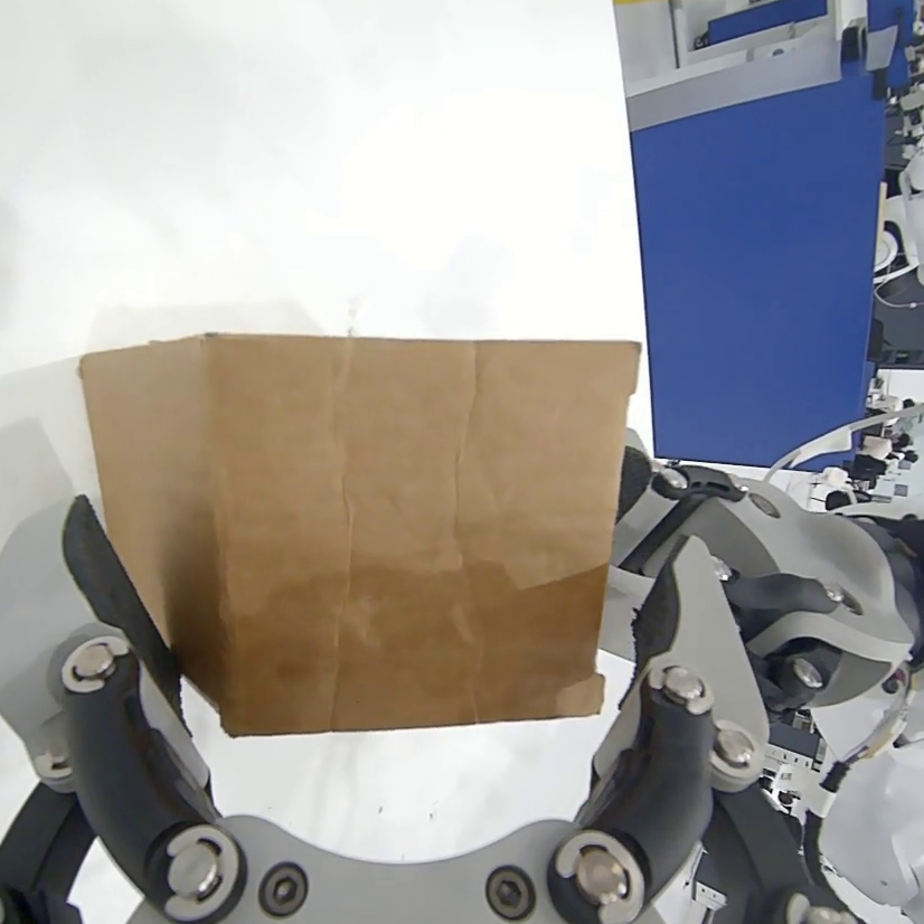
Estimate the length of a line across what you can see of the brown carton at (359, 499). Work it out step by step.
Actual size ≈ 8.0 cm
Opposite edges: (359, 337), (359, 731)
Size in the image = 731 − 337 = 394 px
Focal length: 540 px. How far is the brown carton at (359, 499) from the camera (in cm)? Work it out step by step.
Distance = focal length × actual size / size in the image = 540 × 8.0 / 394 = 11.0 cm
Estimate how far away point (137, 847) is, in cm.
6.2
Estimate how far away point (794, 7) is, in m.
1.900
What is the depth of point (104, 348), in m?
0.152
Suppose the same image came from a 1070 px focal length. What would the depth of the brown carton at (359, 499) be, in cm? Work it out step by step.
Distance = focal length × actual size / size in the image = 1070 × 8.0 / 394 = 21.7 cm
